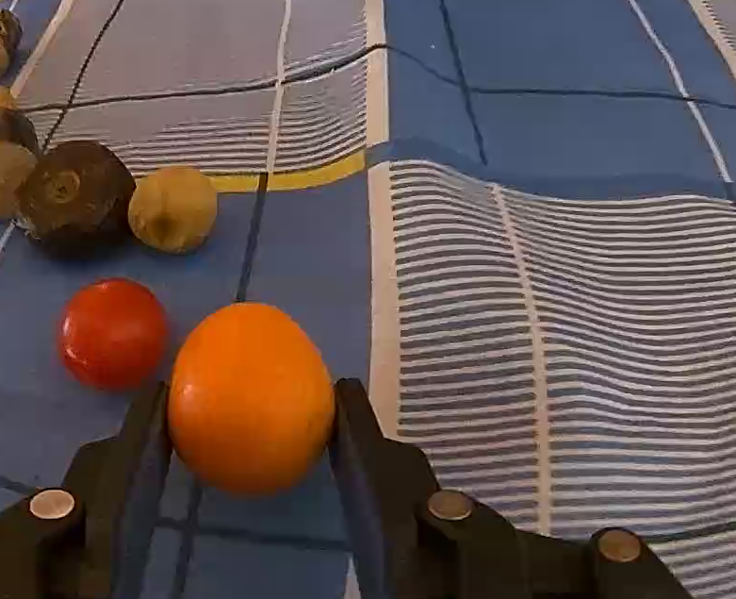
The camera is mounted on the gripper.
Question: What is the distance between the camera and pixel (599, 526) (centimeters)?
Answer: 11.6 cm.

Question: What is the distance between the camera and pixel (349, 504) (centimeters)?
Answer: 9.8 cm.

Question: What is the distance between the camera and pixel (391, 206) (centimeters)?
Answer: 16.1 cm.

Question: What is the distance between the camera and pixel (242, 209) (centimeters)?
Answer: 17.6 cm.

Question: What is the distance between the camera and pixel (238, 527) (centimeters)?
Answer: 12.6 cm.

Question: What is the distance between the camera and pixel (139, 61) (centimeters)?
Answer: 22.1 cm.

